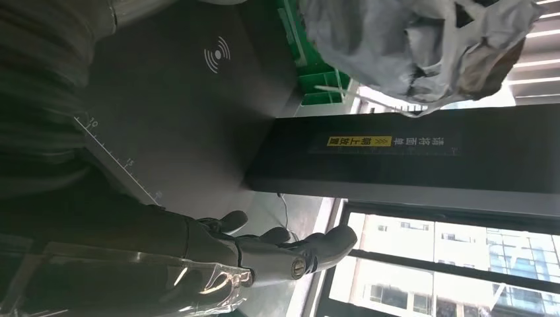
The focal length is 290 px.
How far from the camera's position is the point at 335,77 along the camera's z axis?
1.794 ft

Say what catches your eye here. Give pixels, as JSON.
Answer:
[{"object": "package", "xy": [423, 39]}]

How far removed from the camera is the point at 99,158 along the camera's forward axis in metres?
0.24
